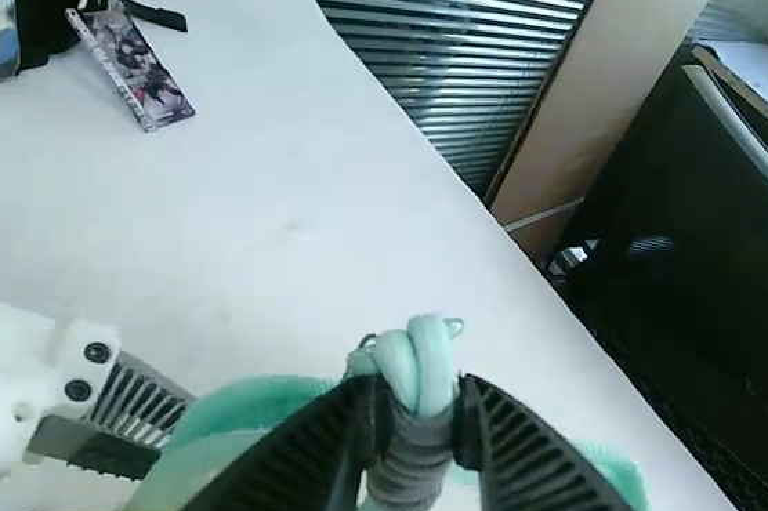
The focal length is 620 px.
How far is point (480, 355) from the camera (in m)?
0.480
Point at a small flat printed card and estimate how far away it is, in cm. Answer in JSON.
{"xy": [134, 55], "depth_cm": 49.3}
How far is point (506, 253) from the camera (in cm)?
57.8
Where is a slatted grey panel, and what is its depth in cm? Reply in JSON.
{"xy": [445, 21], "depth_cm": 101.0}
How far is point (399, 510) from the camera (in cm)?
14.4
